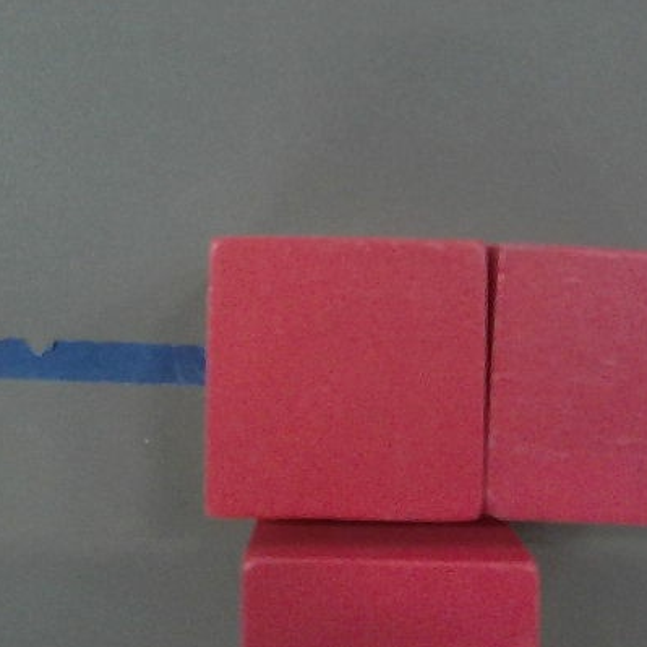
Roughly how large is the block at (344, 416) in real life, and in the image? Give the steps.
Real size: about 5.2 cm
Edge pixels: (343, 519), (348, 239)
Size in pixels = sqrt((348 - 343)^2 + (519 - 239)^2) = 280 px
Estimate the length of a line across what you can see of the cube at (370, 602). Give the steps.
Real size: about 5.2 cm
Edge pixels: (242, 602), (539, 602)
Size in pixels = 539 - 242 = 297 px
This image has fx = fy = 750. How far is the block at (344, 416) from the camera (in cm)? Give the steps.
Distance = focal length * real size / size in pixels = 750 * 5.2 / 280 = 13.9 cm
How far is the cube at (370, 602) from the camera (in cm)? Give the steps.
Distance = focal length * real size / size in pixels = 750 * 5.2 / 297 = 13.1 cm
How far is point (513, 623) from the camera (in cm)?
13.2
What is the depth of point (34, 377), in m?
0.183
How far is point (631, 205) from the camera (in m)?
0.186
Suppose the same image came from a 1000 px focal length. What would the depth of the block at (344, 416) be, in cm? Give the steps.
Distance = focal length * real size / size in pixels = 1000 * 5.2 / 280 = 18.6 cm
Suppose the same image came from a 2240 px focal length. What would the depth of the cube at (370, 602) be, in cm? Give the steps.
Distance = focal length * real size / size in pixels = 2240 * 5.2 / 297 = 39.2 cm
